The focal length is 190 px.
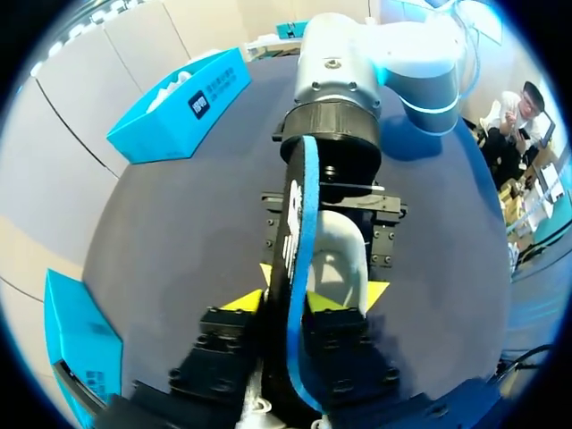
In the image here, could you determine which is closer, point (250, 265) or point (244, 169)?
point (250, 265)

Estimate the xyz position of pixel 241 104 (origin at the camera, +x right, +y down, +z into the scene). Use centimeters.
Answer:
(-11.2, -30.0, 42.0)

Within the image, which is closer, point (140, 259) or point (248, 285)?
point (248, 285)

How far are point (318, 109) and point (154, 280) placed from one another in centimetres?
31.9

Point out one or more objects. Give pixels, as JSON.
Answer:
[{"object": "insole", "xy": [299, 232]}]

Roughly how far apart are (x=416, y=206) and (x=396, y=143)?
0.420 ft

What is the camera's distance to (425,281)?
0.172 m

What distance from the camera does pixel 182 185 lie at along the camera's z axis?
320mm

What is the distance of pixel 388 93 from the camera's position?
34.9cm

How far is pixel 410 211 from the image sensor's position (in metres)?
0.215

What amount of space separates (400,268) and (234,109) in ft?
1.591

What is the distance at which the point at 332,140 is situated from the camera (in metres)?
0.092

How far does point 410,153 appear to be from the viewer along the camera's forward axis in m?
0.256

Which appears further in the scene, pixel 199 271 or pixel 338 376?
pixel 199 271

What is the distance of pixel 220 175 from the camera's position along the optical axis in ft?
1.012

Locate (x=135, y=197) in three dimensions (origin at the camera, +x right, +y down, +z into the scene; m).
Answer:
(-0.360, -0.053, 0.351)

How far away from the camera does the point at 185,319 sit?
0.679 ft

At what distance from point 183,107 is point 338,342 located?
0.424 meters
